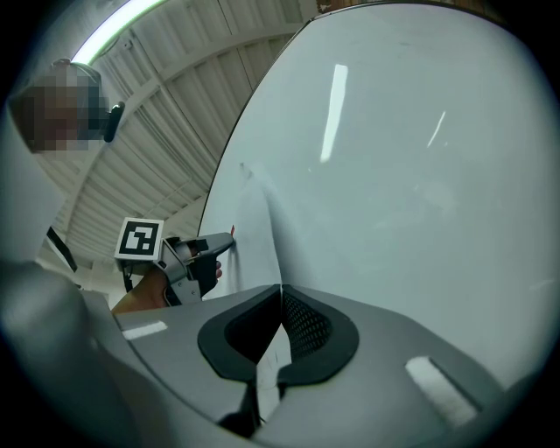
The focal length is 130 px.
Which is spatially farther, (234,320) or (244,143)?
(244,143)

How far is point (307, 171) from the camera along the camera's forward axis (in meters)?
0.138

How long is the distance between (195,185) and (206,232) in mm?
1571

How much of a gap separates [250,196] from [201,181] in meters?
1.876

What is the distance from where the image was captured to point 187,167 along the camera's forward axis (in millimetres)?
1413

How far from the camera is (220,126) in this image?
4.013 ft

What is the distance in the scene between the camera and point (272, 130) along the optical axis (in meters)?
0.185

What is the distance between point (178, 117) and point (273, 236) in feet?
5.567

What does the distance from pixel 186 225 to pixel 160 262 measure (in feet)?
8.194

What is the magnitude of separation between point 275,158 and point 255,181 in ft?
0.174

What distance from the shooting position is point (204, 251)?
0.636 ft

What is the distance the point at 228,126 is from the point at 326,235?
1.709 meters

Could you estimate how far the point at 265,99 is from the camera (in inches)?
8.65

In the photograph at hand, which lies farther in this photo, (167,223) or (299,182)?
(167,223)

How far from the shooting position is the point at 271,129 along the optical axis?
0.187 meters

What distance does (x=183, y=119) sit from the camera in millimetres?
980

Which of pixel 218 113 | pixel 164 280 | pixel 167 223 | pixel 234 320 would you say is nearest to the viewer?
pixel 234 320

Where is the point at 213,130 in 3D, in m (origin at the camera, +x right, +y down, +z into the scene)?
(-0.759, -1.027, 1.231)

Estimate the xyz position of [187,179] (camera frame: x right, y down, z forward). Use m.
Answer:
(-1.267, -0.566, 1.536)

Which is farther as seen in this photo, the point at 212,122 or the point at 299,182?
the point at 212,122

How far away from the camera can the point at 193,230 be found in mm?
2290

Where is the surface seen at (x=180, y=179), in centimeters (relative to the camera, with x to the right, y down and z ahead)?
(-134.5, -55.8, 148.2)

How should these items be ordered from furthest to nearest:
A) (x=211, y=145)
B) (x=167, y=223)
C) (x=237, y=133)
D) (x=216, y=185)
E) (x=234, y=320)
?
(x=167, y=223) > (x=211, y=145) > (x=216, y=185) > (x=237, y=133) > (x=234, y=320)
